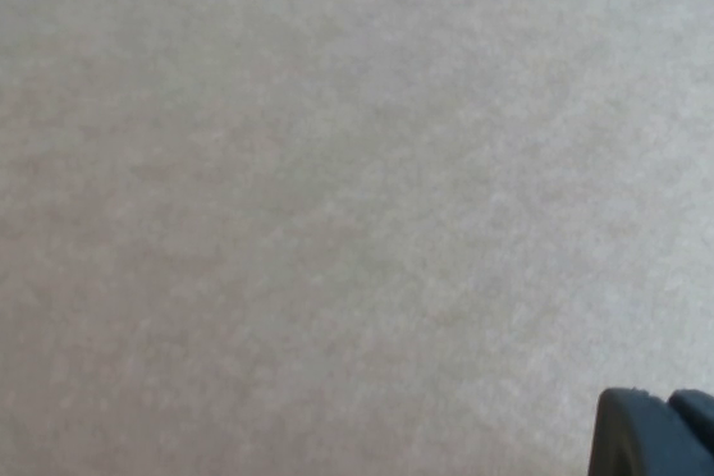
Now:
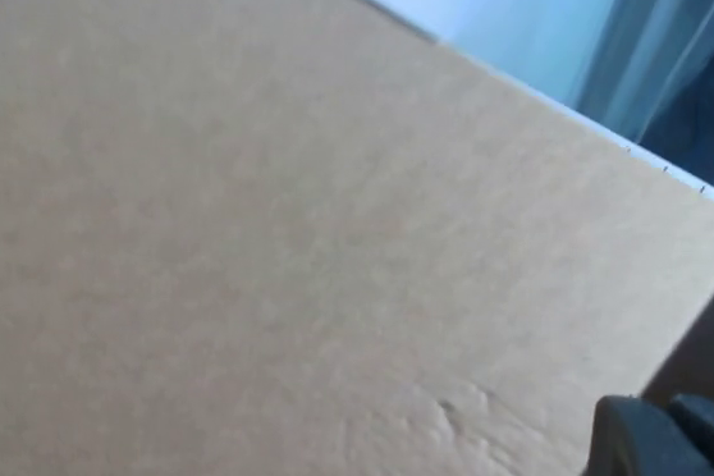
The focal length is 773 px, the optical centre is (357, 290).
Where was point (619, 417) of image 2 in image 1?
on the gripper
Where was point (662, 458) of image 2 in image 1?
on the gripper
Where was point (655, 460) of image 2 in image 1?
on the gripper
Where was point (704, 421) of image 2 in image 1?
on the gripper
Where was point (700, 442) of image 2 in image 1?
on the gripper
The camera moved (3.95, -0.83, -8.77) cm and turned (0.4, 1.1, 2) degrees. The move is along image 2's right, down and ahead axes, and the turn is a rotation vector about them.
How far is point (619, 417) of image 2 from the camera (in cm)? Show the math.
In image 1: it moves with the camera, so can't triangulate
Depth ≈ 10.4 cm
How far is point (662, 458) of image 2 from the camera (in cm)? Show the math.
In image 1: it moves with the camera, so can't triangulate
Depth ≈ 9.1 cm
